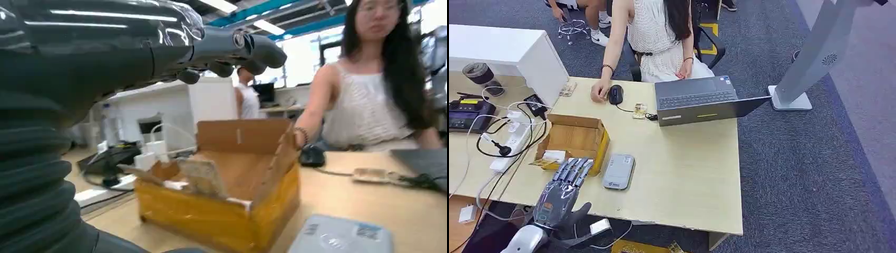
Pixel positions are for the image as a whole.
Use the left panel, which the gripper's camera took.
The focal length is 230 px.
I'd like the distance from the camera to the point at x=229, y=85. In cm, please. 74
